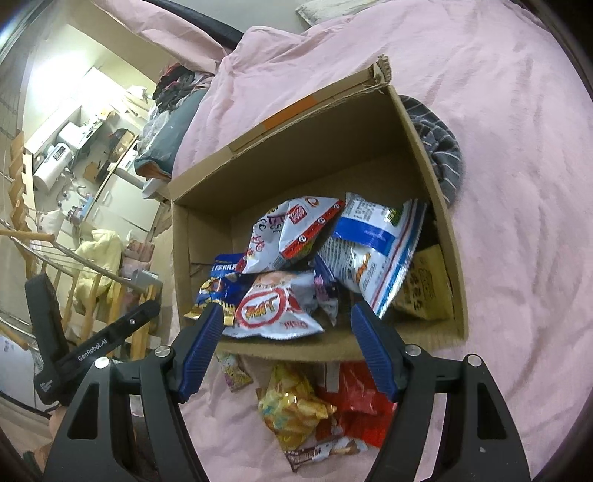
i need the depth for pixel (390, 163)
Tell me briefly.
Pixel (390, 163) appears at a camera distance of 21.9 centimeters.

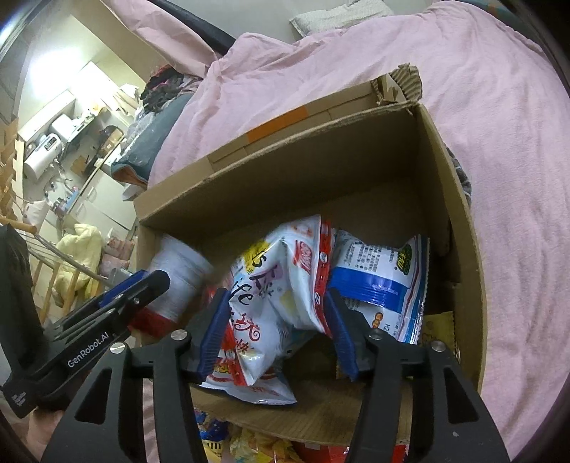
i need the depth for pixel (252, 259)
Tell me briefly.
Pixel (252, 259) appears at a camera distance of 16.3 centimeters.

